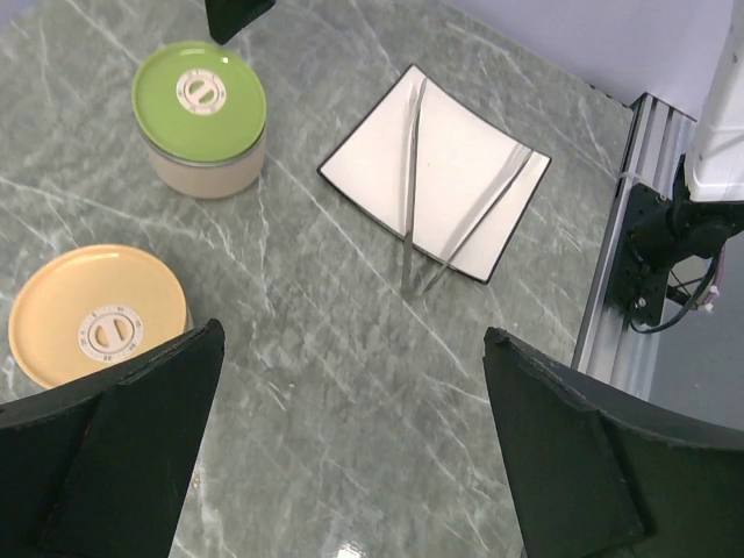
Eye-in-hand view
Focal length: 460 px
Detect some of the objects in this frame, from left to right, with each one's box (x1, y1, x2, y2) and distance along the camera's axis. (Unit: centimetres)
- green lid container: [133, 42, 267, 164], 41.2 cm
- white square pad: [319, 66, 550, 282], 54.1 cm

